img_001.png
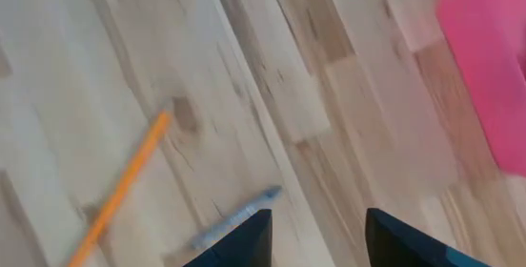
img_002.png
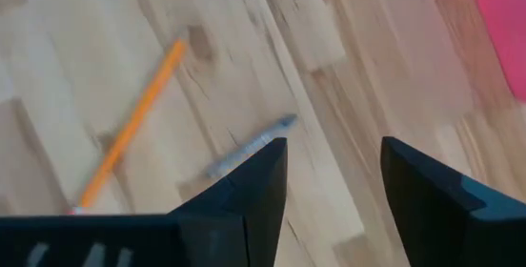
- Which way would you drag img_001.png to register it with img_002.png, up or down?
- up
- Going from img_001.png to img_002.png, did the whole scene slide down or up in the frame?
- up
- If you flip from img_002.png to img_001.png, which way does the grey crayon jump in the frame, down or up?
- down
